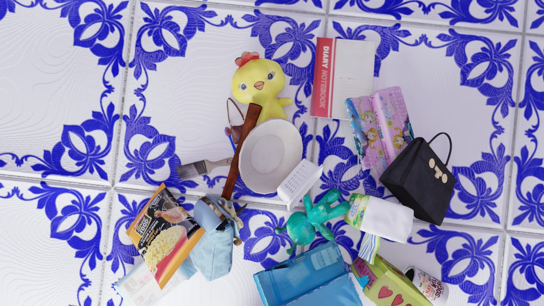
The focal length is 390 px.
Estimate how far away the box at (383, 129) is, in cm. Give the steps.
Edge pixels: (356, 97), (379, 183)
True span parallel to the image plane: about 21.8 cm
Span in pixels = sqrt((379 - 356)^2 + (183 - 97)^2) = 89 px
Depth = focal length * true span / span in pixels = 390 * 21.8 / 89 = 95.5 cm
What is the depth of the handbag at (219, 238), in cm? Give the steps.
Edge pixels: (220, 198), (212, 280)
True span parallel to the image plane: about 19.7 cm
Span in pixels = sqrt((220 - 212)^2 + (280 - 198)^2) = 82 px
Depth = focal length * true span / span in pixels = 390 * 19.7 / 82 = 93.7 cm
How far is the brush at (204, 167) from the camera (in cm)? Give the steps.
Edge pixels: (177, 173), (232, 159)
True span parallel to the image plane: about 14.6 cm
Span in pixels = sqrt((232 - 177)^2 + (173 - 159)^2) = 57 px
Depth = focal length * true span / span in pixels = 390 * 14.6 / 57 = 99.9 cm
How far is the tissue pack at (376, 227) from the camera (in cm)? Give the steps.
Edge pixels: (371, 195), (371, 264)
True span parallel to the image plane: about 15.6 cm
Span in pixels = 264 - 195 = 69 px
Depth = focal length * true span / span in pixels = 390 * 15.6 / 69 = 88.2 cm
